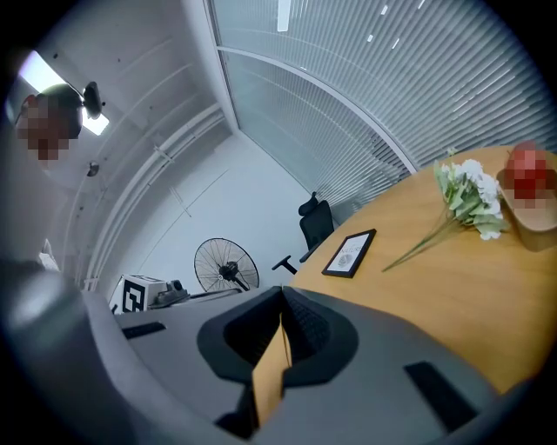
Between the spot at pixel (248,239) and the spot at pixel (385,140), the lens is nearest to the spot at pixel (385,140).
The estimated depth of the spot at pixel (208,229) from the camera is 163 cm.
Measured in 3D, the distance from the spot at pixel (208,229) to the spot at pixel (292,183) is 125 cm.
The spot at pixel (211,222) appears at a camera distance of 164 cm.
The spot at pixel (194,122) has a depth from the camera of 124 cm.
The camera is separated from the spot at pixel (292,183) by 158 cm.
The distance between the lens and the spot at pixel (171,165) is 173 cm.
